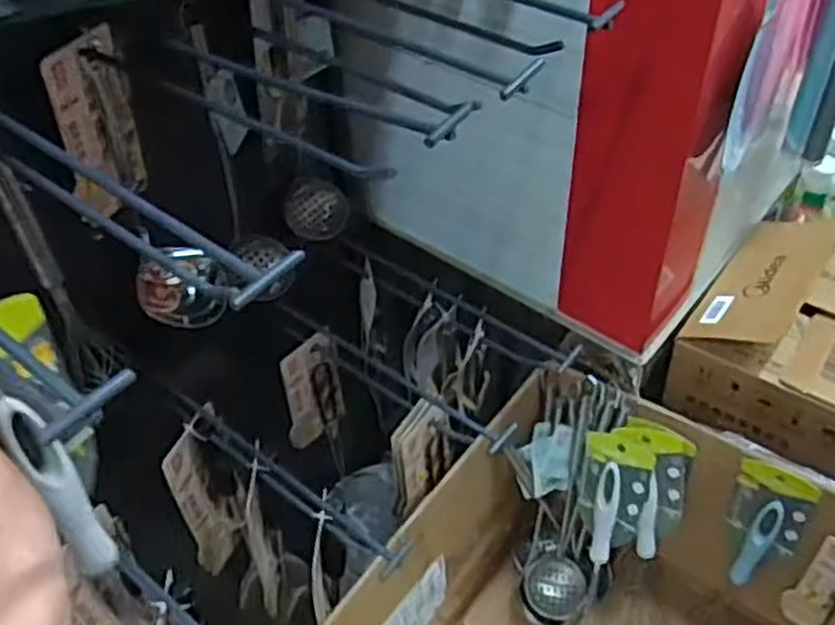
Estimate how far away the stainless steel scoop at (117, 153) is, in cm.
64.6
